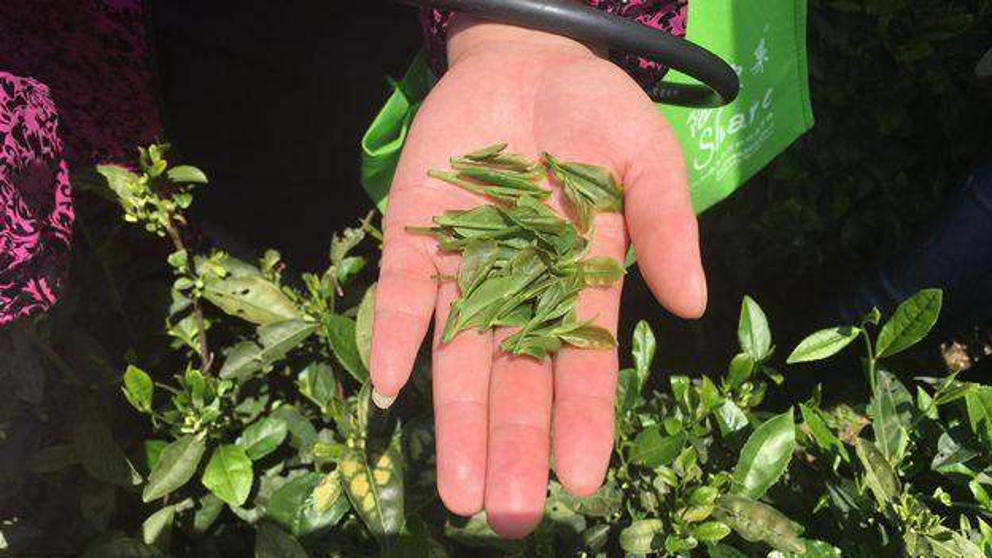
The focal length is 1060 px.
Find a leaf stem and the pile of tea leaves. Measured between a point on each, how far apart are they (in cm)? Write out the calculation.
Leaf stem: at (194, 299), depth ≈ 42.2 cm
Pile of tea leaves: at (525, 250), depth ≈ 40.7 cm
Gap in the image plane ≈ 13.3 cm
Depth gap = 42.2 - 40.7 = 1.5 cm
Total distance = sqrt(gap in the image plane^2 + depth gap^2) = sqrt(13.3^2 + 1.5^2) = 13.4 cm
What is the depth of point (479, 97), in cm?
42.1
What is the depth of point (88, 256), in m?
0.424
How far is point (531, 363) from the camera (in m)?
0.374
